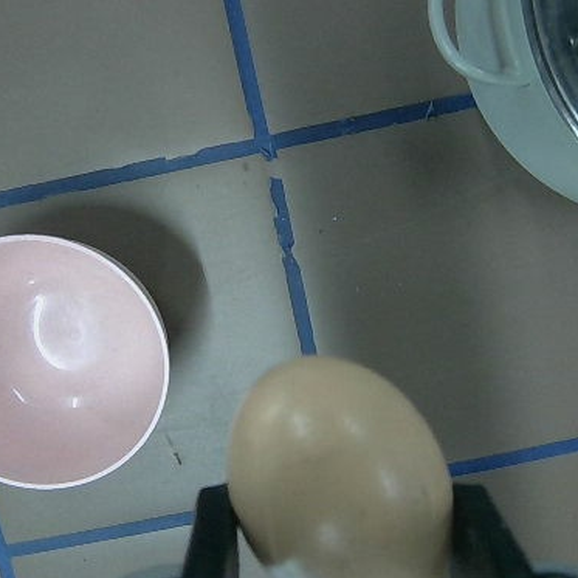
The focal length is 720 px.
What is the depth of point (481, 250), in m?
0.457
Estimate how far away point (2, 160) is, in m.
0.450
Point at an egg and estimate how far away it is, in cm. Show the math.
Position in the image: (338, 481)
Edges: (245, 537), (435, 442)
Size in the image = sqrt((435 - 245)^2 + (537 - 442)^2) = 212 px
Physical size: about 4.5 cm
Depth = focal length * physical size / size in the image = 720 * 4.5 / 212 = 15.3 cm
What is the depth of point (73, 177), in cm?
45.1
